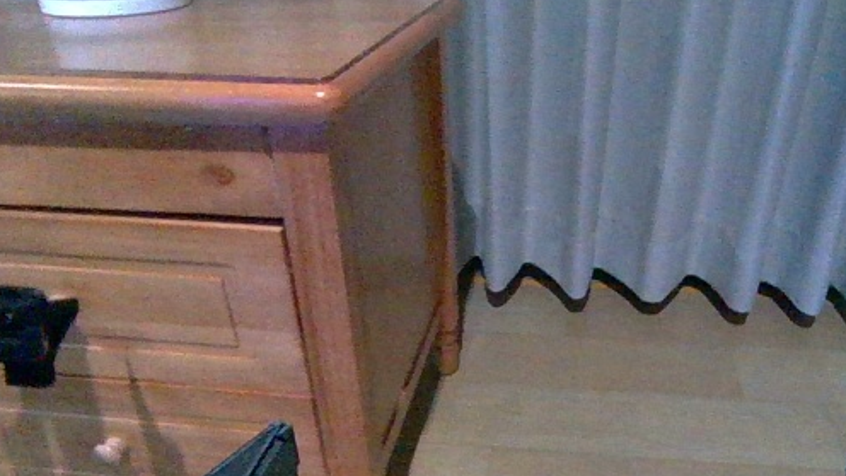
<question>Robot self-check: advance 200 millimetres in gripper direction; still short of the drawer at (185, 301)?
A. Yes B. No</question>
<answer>A</answer>
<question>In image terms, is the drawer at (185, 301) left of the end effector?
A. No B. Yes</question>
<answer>B</answer>
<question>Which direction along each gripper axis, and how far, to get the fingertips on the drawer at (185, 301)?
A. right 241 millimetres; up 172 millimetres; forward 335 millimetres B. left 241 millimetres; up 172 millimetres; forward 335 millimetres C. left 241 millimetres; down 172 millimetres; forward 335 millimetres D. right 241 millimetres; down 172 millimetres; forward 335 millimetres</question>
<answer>C</answer>
